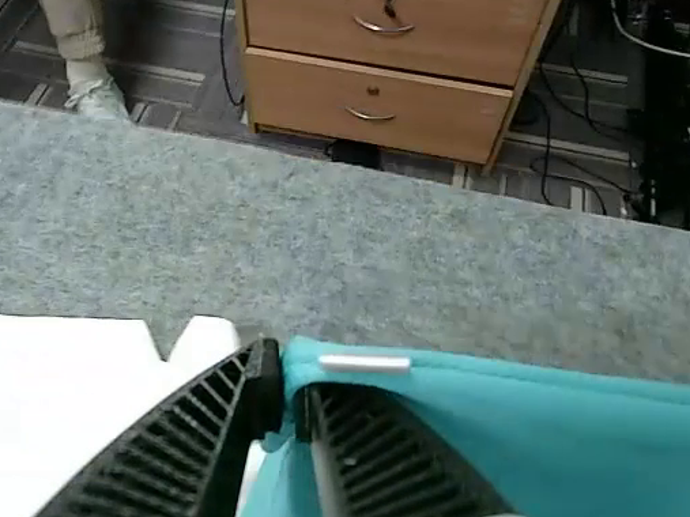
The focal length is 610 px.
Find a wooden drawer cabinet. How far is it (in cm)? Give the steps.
Pixel: (391, 48)
Opposite edges: (241, 53), (539, 53)
Span in pixels = 539 − 241 = 298 px
True span ≈ 54.3 cm
Distance from the camera = focal length × true span / span in pixels = 610 × 54.3 / 298 = 111.2 cm
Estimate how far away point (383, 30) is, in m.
1.091
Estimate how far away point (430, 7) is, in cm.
103.8
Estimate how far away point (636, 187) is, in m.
1.334
